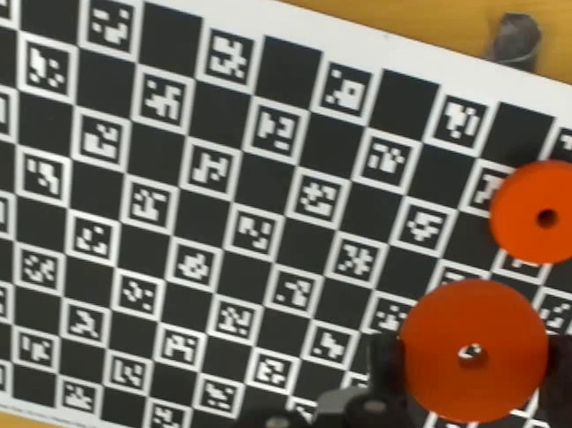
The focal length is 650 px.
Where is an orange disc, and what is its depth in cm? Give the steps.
Location: (473, 332)
Edges: (465, 279), (485, 420)
Size in pixels = sqrt((485 - 465)**2 + (420 - 279)**2) = 142 px
True size ~ 3.7 cm
Depth = focal length * true size / size in pixels = 650 * 3.7 / 142 = 16.9 cm
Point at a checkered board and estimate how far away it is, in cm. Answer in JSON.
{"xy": [197, 166], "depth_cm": 23.5}
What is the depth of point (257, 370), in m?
0.275
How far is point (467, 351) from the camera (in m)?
0.265
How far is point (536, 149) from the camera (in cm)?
22.1
